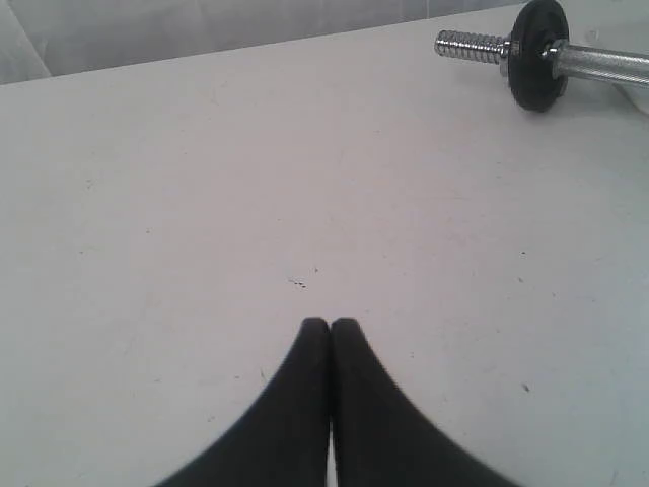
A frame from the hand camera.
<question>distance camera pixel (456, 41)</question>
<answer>Roughly 0.483 m</answer>
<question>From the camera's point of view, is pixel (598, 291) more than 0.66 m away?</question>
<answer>Nope</answer>
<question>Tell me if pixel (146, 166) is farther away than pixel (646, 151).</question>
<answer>Yep</answer>
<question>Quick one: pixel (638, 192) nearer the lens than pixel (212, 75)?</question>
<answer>Yep</answer>
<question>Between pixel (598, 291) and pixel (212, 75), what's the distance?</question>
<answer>Roughly 0.520 m</answer>
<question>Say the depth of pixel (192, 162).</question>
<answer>Roughly 0.480 m</answer>
